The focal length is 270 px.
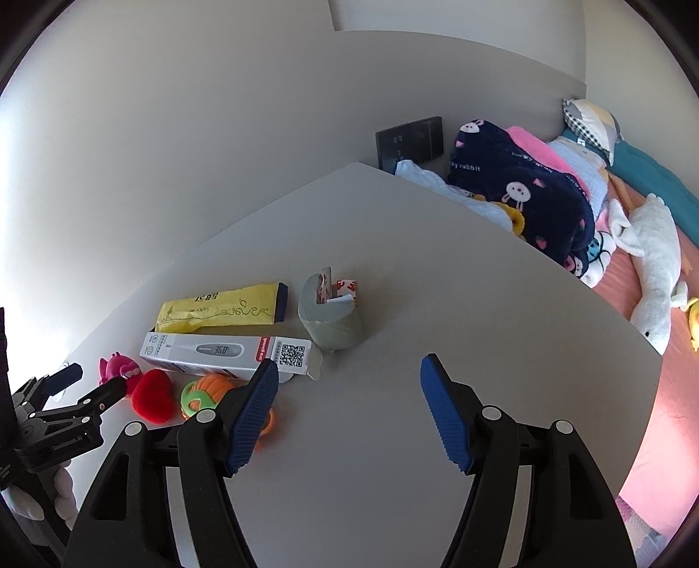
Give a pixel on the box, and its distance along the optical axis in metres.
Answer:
(223,354), 0.173 metres

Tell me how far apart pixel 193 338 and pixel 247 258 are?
0.382 feet

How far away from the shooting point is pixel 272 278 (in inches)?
9.77

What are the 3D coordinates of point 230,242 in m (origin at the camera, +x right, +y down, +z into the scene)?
(-0.144, -0.062, 0.300)

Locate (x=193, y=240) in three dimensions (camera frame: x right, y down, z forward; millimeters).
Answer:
(-202, -70, 302)

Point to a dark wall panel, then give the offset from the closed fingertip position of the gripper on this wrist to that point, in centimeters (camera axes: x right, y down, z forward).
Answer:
(408, 140), offset (10.4, -30.9, 28.2)

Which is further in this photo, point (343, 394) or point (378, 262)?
point (378, 262)

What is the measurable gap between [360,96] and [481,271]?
1.004 ft

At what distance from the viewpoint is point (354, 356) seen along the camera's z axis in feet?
0.612

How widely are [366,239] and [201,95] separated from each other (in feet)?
0.830

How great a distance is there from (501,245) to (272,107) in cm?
30.7

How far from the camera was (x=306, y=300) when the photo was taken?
0.491 ft

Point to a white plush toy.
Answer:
[655, 271]

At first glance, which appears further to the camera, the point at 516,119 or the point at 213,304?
the point at 516,119

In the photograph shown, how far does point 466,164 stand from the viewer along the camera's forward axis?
40.8cm

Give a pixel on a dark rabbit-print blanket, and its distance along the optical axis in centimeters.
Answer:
(524, 192), 33.6 centimeters

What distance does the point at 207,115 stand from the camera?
0.222 m

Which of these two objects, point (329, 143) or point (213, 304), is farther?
point (329, 143)

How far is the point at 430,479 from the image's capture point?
12.6 centimetres

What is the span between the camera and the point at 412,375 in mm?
171

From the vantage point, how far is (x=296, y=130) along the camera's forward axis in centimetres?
30.2
